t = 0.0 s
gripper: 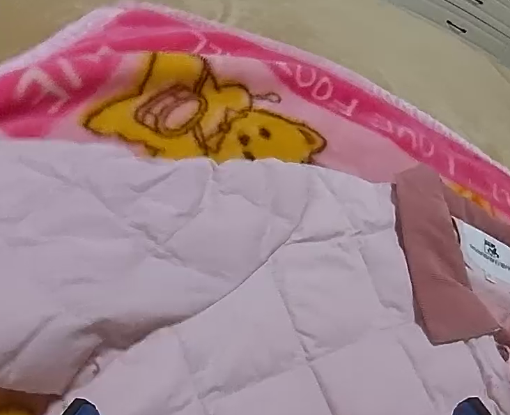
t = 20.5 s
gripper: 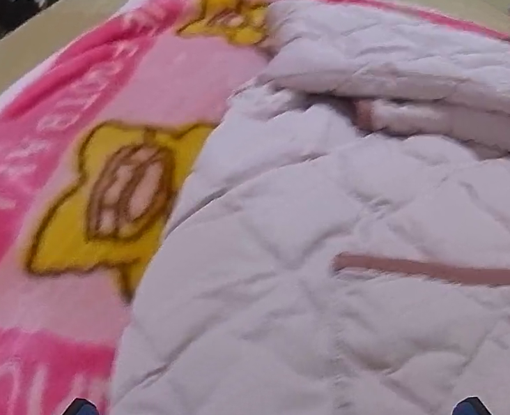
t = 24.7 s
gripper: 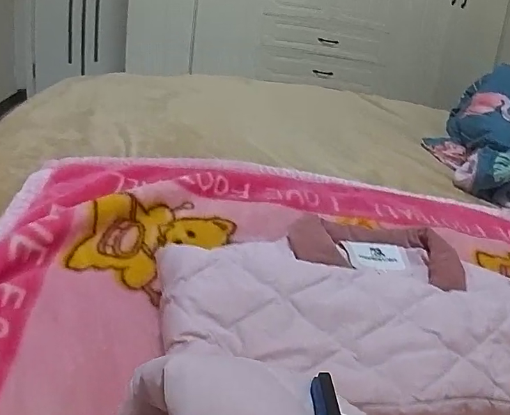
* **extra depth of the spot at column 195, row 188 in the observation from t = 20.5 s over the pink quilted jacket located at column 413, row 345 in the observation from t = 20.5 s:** 83 mm
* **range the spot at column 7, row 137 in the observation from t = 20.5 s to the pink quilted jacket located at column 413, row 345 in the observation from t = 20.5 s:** 369 mm
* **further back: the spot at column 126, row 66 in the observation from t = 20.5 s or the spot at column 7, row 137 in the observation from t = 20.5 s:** The spot at column 126, row 66 in the observation from t = 20.5 s
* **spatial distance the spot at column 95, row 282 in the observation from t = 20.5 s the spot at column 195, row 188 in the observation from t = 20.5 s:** 79 mm
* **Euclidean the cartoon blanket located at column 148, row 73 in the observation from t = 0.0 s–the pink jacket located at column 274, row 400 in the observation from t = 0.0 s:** 335 mm
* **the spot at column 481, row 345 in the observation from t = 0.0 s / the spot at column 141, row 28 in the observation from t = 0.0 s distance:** 530 mm
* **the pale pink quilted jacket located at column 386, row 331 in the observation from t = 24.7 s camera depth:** 349 mm
